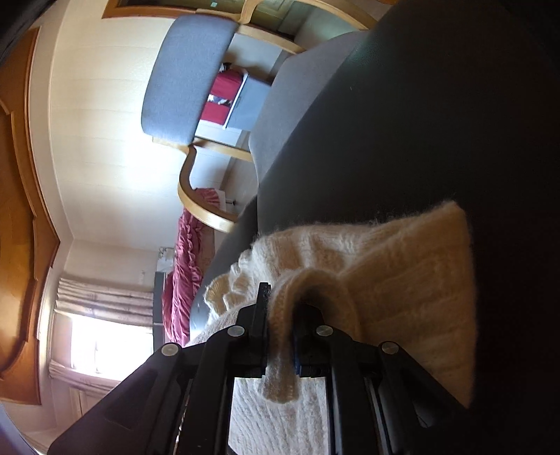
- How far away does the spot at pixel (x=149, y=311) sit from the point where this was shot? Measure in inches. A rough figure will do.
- about 113 inches
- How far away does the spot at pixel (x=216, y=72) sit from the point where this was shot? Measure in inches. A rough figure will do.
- about 20 inches
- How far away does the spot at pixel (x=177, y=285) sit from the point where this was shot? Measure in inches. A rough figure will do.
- about 58 inches
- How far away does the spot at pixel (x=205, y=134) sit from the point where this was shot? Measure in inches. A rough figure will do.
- about 86 inches
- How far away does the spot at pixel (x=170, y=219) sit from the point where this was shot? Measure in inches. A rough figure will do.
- about 123 inches
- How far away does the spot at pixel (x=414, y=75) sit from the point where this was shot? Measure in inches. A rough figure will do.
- about 3 inches
